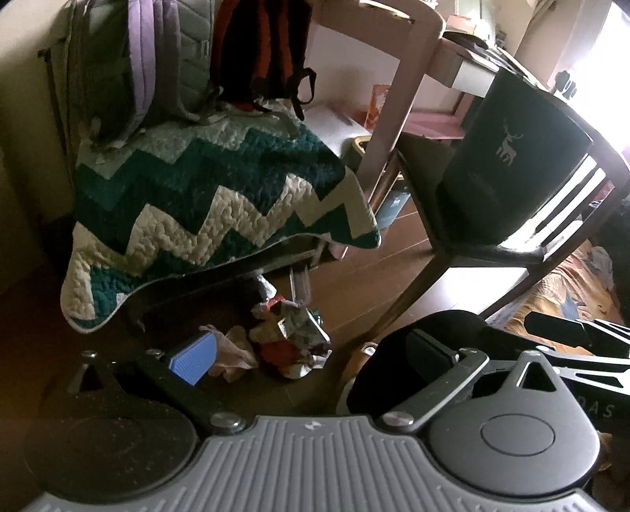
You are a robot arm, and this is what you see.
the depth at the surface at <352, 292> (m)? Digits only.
0.914
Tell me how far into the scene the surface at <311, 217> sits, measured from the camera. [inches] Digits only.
27.8
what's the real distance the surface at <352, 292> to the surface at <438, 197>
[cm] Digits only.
43.9
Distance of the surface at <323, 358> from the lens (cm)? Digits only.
72.8
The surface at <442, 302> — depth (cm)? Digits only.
98.9
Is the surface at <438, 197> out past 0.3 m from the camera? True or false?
true
